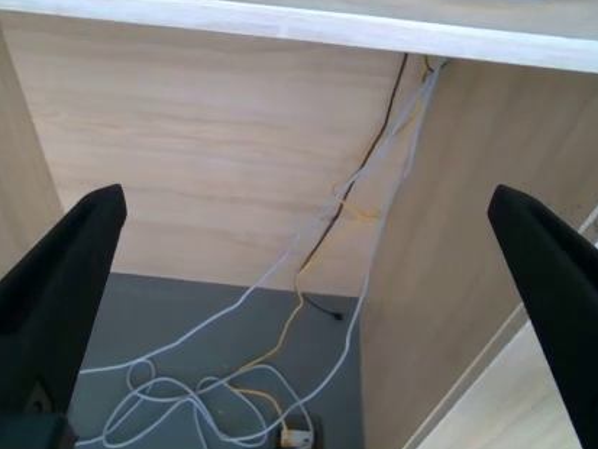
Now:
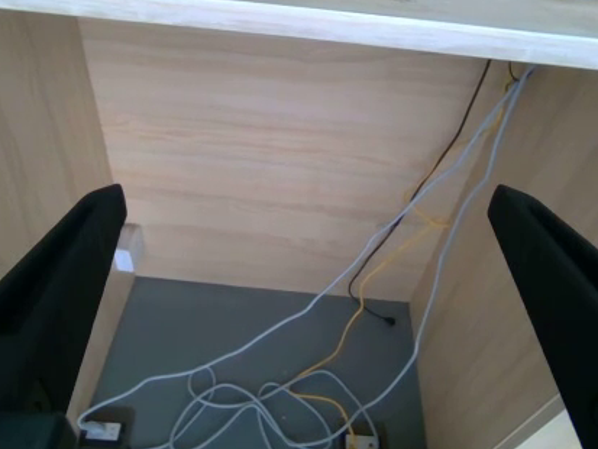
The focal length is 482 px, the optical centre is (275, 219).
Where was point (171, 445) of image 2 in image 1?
[104, 439]
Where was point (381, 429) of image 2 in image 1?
[318, 424]
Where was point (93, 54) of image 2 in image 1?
[15, 44]
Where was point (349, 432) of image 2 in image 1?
[283, 426]
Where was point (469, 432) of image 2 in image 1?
[391, 427]
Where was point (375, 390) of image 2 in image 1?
[315, 385]
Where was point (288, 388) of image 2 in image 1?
[227, 383]
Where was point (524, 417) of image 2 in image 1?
[427, 411]
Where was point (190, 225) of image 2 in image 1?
[132, 218]
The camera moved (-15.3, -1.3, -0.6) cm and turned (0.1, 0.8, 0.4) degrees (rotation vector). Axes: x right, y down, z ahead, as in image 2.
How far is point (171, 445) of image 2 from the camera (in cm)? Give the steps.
Same point in image 1: (104, 439)
Lens distortion: small
Without the rotation = (104, 439) rotated by (-0.1, -0.8, -0.4) degrees = (98, 442)
Shift in x = 98 - 171 = -73 px
Pixels from centre = 98 - 275 = -177 px
Depth = (focal length × move right - pixels from centre × move ahead) / shift = (482 × (-15.3) - (-177) × (-0.6)) / (-73) = (-7374.6 - 106.2) / (-73) = -7480.8 / (-73) = 102.5 cm
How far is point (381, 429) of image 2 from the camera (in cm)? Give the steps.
Same point in image 1: (318, 424)
Lens distortion: small
Without the rotation = (318, 424) rotated by (-0.1, -0.8, -0.4) degrees = (313, 424)
Shift in x = 313 - 381 = -68 px
Pixels from centre = 313 - 275 = 38 px
Depth = (focal length × move right - pixels from centre × move ahead) / shift = (482 × (-15.3) - 38 × (-0.6)) / (-68) = (-7374.6 - (-22.8)) / (-68) = -7351.8 / (-68) = 108.1 cm
